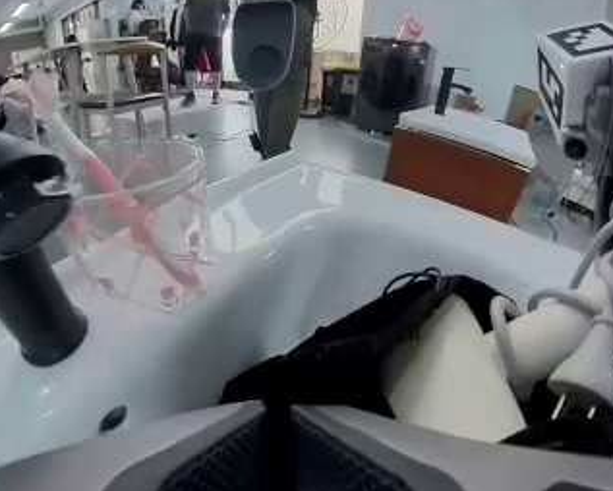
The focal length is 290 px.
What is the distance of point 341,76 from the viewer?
287.3 centimetres

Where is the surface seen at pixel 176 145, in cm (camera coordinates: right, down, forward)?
(-7.8, -6.2, 16.5)

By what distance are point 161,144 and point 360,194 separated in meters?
0.22

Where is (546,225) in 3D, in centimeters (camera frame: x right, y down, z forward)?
(188.9, -17.4, 200.2)

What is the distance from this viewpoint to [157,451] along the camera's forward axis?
2.24 inches

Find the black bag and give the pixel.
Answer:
[347,341]

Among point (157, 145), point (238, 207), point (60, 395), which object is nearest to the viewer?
point (60, 395)

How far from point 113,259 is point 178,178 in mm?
51

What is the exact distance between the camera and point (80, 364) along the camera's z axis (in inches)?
4.97

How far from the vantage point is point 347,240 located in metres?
0.29

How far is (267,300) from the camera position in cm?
23.1

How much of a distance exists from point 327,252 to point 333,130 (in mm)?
2533

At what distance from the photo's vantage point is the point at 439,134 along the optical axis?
786 millimetres

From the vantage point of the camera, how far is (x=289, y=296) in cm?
25.7

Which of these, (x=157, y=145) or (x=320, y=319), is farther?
(x=320, y=319)

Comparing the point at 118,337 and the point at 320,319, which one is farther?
the point at 320,319

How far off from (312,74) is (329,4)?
95.2 centimetres

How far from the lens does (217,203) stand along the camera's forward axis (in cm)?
26.5
